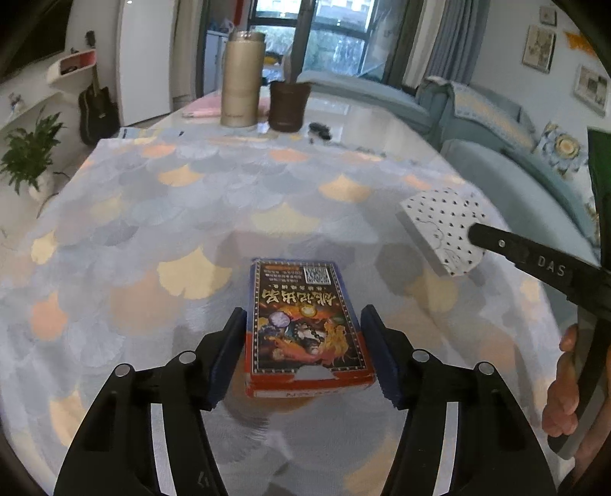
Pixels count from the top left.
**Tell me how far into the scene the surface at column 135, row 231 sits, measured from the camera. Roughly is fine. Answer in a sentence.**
Judging by eye, the surface at column 135, row 231 is 17 cm from the camera.

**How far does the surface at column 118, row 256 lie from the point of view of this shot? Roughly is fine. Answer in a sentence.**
The depth of the surface at column 118, row 256 is 15 cm.

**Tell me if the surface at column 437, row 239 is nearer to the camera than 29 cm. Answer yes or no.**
yes

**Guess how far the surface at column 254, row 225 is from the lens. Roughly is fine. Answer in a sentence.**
The distance from the camera to the surface at column 254, row 225 is 20 cm.

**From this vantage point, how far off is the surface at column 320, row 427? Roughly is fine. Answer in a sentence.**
The z-distance from the camera to the surface at column 320, row 427 is 10 cm.

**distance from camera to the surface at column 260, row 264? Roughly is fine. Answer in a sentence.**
Along the camera's viewing axis, the surface at column 260, row 264 is 14 cm out.

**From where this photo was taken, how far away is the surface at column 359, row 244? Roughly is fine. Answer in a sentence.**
The depth of the surface at column 359, row 244 is 20 cm.

